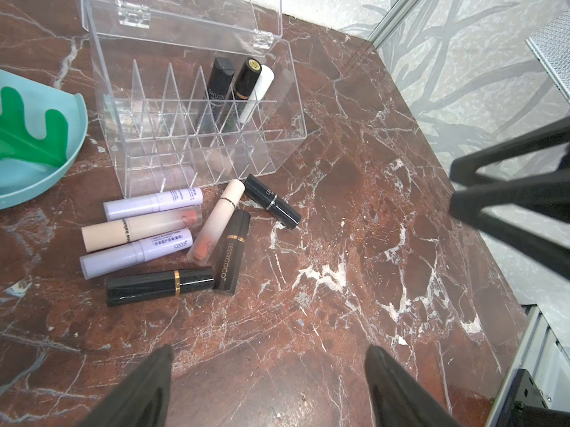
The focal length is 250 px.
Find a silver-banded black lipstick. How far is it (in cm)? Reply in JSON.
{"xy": [262, 195], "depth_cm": 27.6}
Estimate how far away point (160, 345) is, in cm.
19.5
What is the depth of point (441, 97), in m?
0.624
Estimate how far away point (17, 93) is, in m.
0.171
